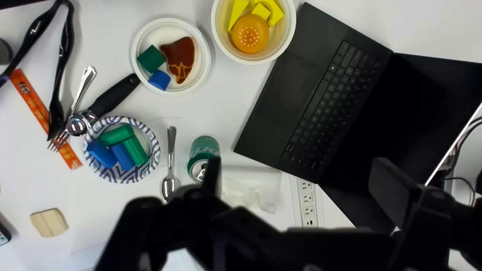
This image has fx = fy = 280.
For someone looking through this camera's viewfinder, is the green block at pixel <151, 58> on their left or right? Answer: left
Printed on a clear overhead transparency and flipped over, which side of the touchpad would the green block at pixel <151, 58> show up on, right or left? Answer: right
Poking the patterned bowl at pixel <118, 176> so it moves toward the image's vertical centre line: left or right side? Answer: left
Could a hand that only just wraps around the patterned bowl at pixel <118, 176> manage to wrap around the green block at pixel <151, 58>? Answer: yes
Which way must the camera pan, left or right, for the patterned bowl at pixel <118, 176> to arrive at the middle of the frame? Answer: left
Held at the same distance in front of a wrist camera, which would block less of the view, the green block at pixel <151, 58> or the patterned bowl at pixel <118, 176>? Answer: the green block
